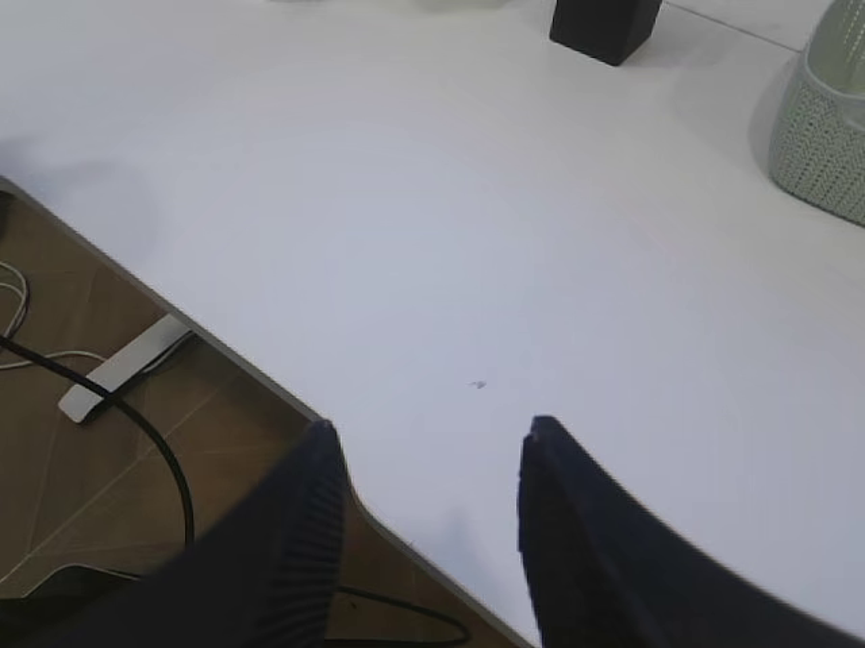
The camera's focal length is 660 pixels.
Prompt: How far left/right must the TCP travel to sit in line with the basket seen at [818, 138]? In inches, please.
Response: right by 10.8 in

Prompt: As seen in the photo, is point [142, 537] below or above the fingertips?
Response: below

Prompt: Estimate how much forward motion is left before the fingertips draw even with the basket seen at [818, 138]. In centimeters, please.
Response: 35.6 cm

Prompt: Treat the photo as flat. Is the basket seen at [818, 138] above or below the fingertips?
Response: above

